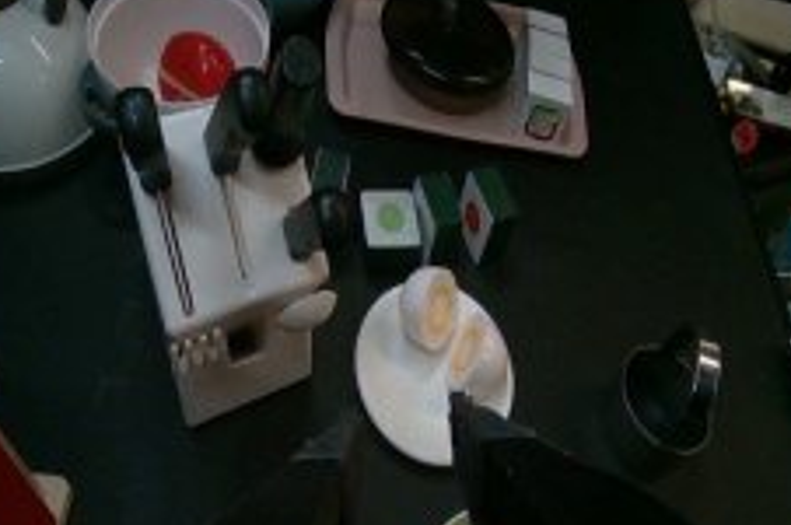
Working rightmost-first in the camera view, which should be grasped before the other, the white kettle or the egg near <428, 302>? the egg
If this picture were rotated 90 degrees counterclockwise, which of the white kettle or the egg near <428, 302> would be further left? the white kettle
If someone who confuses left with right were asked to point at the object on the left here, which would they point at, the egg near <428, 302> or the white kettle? the egg
